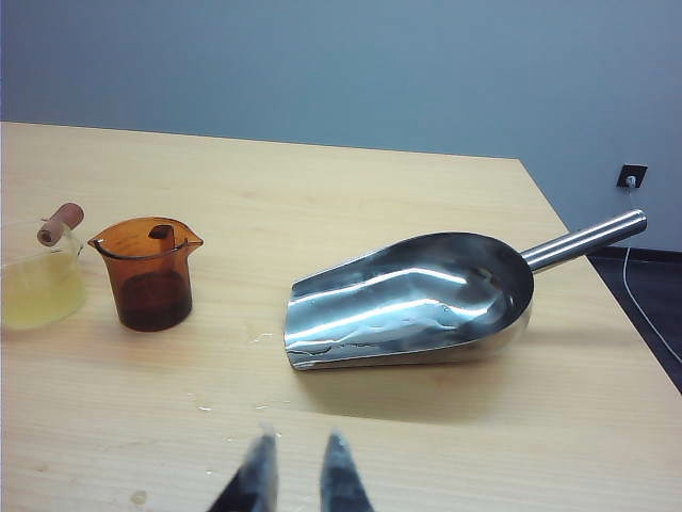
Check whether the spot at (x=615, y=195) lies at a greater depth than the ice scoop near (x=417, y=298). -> yes
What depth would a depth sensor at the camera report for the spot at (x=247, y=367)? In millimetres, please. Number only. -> 310
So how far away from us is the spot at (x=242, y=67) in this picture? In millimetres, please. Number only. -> 1621
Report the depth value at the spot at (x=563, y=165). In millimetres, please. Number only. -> 1780
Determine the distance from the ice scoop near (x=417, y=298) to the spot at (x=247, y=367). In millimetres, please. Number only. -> 121
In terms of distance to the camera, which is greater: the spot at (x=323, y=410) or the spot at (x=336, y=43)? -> spot at (x=336, y=43)
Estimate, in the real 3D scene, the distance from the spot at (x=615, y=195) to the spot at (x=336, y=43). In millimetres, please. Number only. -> 1171
